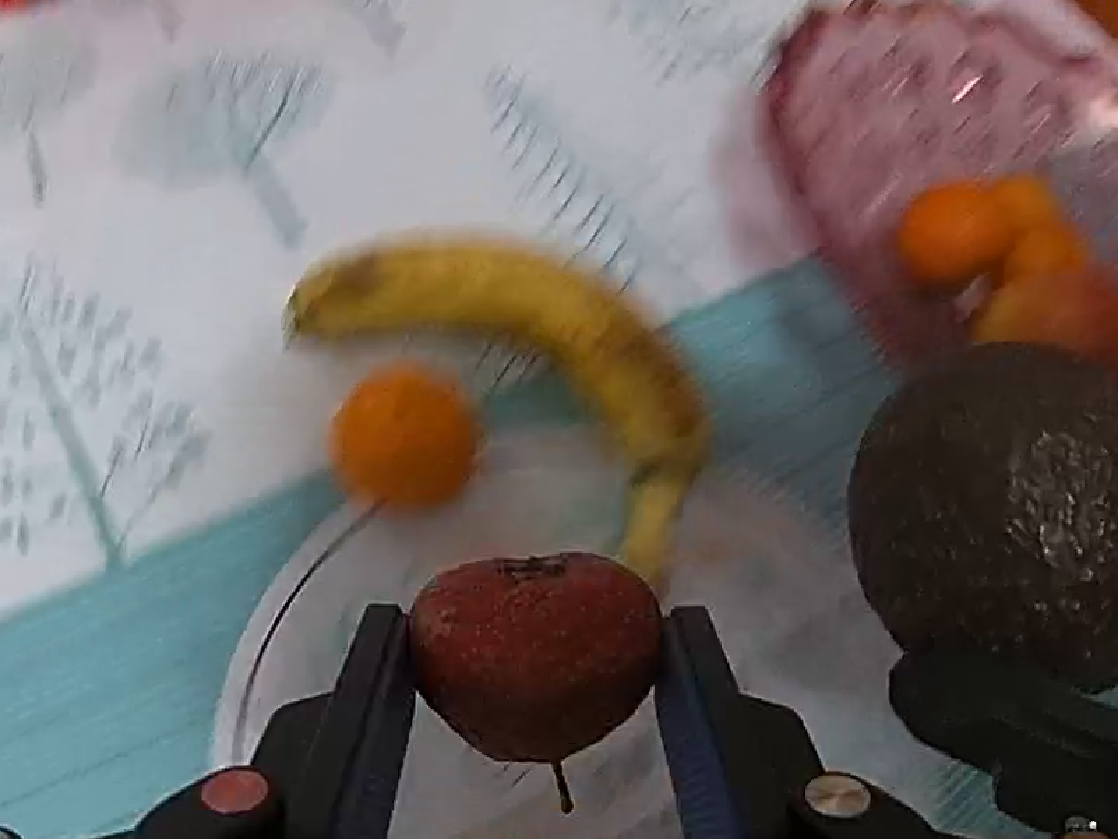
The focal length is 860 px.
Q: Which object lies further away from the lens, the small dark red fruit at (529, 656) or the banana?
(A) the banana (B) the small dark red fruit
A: (A)
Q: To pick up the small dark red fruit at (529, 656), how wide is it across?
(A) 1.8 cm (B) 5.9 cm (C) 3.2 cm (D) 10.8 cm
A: (C)
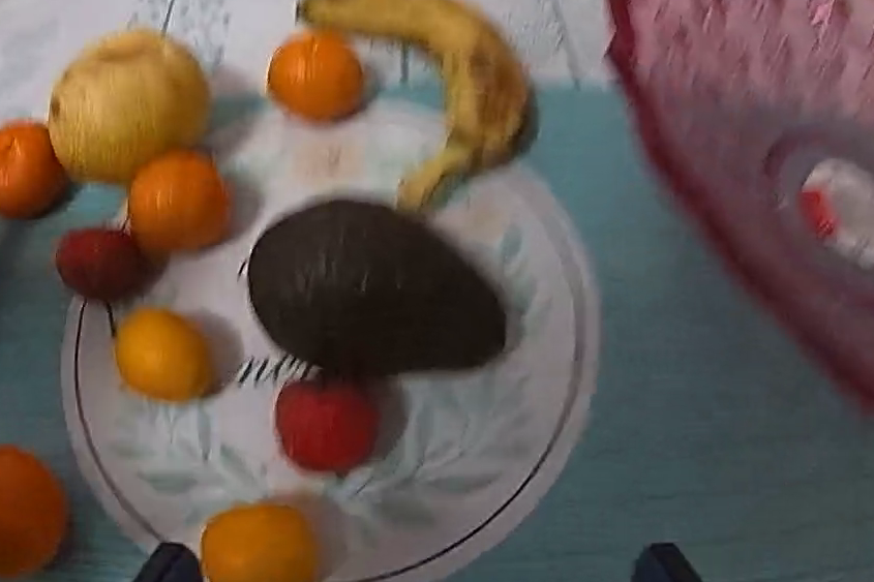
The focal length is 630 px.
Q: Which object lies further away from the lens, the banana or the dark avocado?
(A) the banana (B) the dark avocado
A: (A)
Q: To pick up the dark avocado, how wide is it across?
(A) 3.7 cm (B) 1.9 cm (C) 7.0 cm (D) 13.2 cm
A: (C)
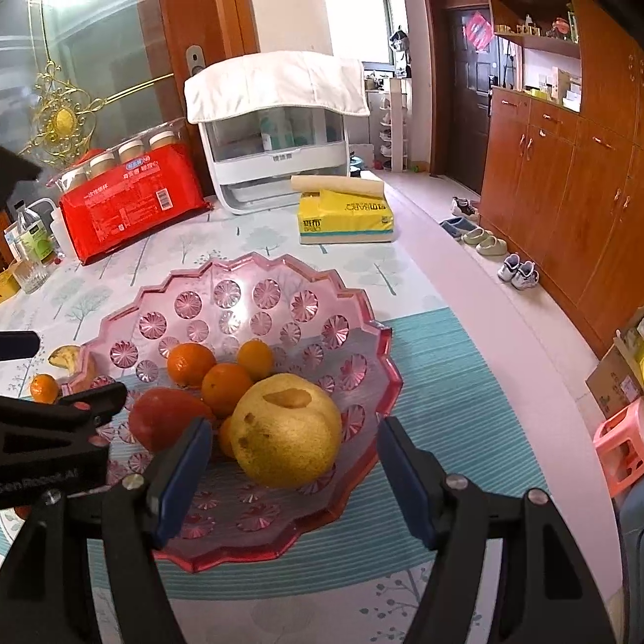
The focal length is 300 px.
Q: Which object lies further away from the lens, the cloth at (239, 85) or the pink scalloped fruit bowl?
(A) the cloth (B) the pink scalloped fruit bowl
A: (A)
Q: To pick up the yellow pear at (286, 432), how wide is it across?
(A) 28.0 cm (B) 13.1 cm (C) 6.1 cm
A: (C)
